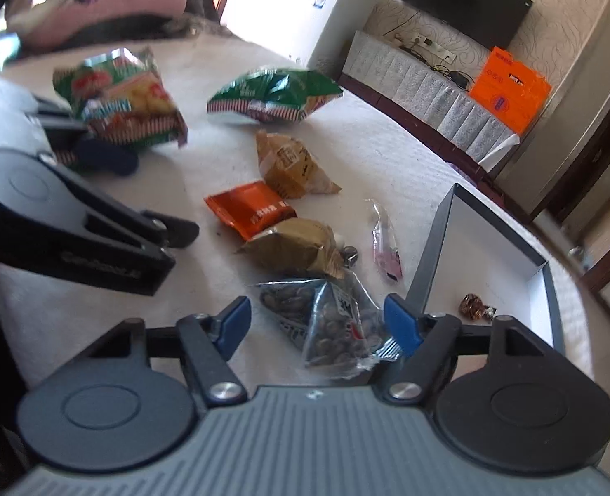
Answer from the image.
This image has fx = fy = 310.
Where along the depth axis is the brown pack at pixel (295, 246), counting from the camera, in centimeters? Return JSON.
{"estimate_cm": 17.7}
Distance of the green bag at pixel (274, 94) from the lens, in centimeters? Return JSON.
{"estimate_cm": 28.2}
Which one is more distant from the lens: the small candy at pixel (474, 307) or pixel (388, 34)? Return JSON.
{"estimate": "pixel (388, 34)"}
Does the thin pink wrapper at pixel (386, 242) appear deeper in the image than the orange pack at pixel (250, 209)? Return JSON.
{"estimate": true}
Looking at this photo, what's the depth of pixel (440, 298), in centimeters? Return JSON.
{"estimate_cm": 24.6}
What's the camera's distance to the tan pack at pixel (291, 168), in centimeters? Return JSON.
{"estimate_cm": 24.1}
